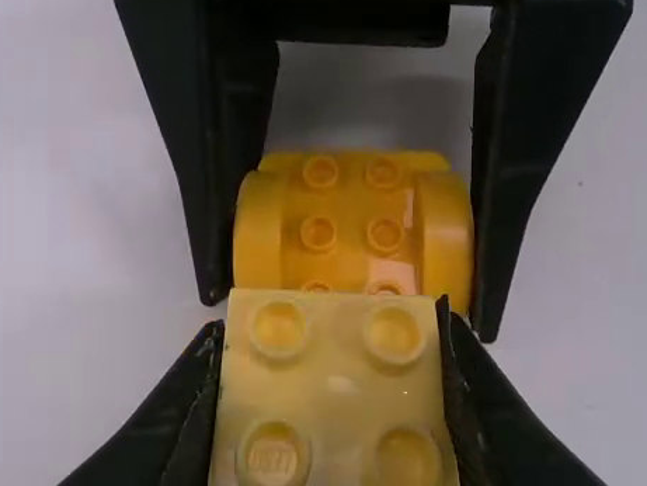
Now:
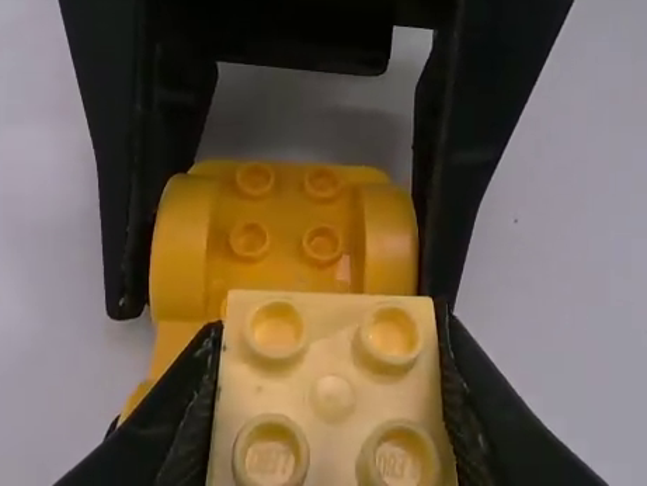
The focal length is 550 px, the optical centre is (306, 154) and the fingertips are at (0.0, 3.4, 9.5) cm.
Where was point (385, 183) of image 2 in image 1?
[444, 170]
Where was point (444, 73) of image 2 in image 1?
[497, 78]
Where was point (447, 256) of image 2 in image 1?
[498, 258]
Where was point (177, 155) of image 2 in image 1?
[247, 145]
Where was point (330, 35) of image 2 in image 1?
[388, 20]
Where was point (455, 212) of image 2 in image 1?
[506, 222]
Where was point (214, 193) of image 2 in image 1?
[283, 189]
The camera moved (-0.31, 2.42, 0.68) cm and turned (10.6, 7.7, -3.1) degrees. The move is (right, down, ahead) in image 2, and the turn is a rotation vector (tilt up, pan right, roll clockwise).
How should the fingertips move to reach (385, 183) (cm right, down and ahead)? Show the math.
Match in image 1: (444, 170)
Lens distortion: small
Corrected for the turn = (444, 170) rotated by (-10.6, -7.7, 3.1) degrees = (366, 278)
Disparity in y = 278 − 183 = 95 px
Pixels from centre = 278 − 154 = 124 px
Depth = (focal length × move down − pixels from centre × move ahead) ÷ disparity = (550 × 2.42 − 124 × 0.68) ÷ 95 = (1331 − 84.32) ÷ 95 = 1246.68 ÷ 95 = 13.1 cm
Right of the camera = (x − centre x) × depth ÷ focal length = (385 − 306) × 13.1 ÷ 550 = 1.9 cm
Down from the camera = (y − centre y) × depth ÷ focal length = (183 − 154) × 13.1 ÷ 550 = 0.7 cm
Offset = (right, down, depth) − fingertips = (1.9, 0.7, 13.1) − (0.0, 3.4, 9.5) = (1.9, -2.7, 3.6) cm
Between the fingers? no
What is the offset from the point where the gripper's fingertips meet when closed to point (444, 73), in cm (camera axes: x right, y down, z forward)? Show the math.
Match in image 1: (497, 78)
Lens distortion: small
Corrected for the turn = (497, 78) rotated by (-10.6, -7.7, 3.1) degrees = (417, 189)
Disparity in y = 189 − 73 = 116 px
Pixels from centre = 189 − 154 = 35 px
Depth = (focal length × move down − pixels from centre × move ahead) ÷ disparity = (550 × 2.42 − 35 × 0.68) ÷ 116 = (1331 − 23.8) ÷ 116 = 1307.2 ÷ 116 = 11.3 cm
Right of the camera = (x − centre x) × depth ÷ focal length = (444 − 306) × 11.3 ÷ 550 = 2.8 cm
Down from the camera = (y − centre y) × depth ÷ focal length = (73 − 154) × 11.3 ÷ 550 = -1.7 cm
Offset = (right, down, depth) − fingertips = (2.8, -1.7, 11.3) − (0.0, 3.4, 9.5) = (2.8, -5.1, 1.8) cm
Between the fingers? no
